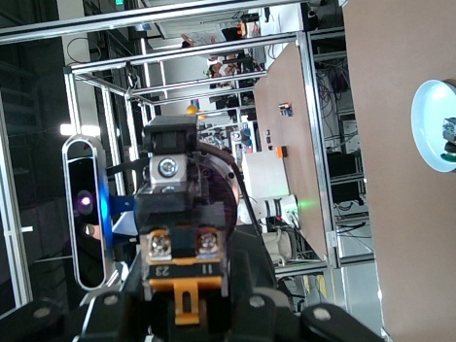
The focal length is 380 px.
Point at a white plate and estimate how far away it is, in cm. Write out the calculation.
Pixel: (437, 101)
Edges: (442, 82), (442, 171)
Size in the image = 171 - 82 = 89 px
True size ~ 17.7 cm
Distance from the camera = focal length * true size / size in the image = 380 * 17.7 / 89 = 75.6 cm
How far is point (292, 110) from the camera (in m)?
2.31
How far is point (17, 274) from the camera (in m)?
1.22
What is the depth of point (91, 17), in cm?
120.4
